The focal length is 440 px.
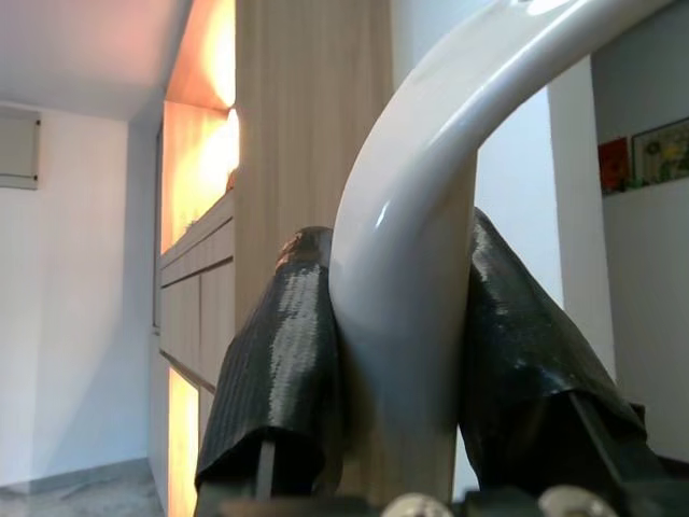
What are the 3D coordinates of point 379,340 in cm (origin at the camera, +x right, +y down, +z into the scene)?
(0.5, 1.3, 6.1)

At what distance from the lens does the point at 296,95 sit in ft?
3.037

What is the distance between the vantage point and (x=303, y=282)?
0.066 metres

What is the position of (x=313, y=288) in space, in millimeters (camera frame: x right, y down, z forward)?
(-5, 6, 65)

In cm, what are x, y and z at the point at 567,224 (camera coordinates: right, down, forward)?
(41.8, -4.9, 81.1)

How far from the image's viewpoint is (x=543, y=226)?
77.5cm

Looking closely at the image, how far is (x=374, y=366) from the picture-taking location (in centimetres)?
6.3

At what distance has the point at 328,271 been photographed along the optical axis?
6.8 centimetres

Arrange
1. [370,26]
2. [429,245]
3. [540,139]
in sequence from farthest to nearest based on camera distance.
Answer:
[370,26]
[540,139]
[429,245]

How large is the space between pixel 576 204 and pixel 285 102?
0.623 metres

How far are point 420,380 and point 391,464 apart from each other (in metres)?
0.017

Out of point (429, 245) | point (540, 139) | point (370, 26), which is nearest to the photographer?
point (429, 245)

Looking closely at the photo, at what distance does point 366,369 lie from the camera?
64 mm

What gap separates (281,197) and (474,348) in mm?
863

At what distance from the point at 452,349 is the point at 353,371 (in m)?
0.015

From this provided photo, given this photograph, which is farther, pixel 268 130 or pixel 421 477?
pixel 268 130

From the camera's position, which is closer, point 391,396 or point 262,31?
point 391,396

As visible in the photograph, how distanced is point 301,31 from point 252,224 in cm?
43.9

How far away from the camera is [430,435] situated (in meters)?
0.068

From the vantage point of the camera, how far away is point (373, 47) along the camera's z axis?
3.376ft

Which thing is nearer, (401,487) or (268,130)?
(401,487)

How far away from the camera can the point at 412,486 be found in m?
0.071
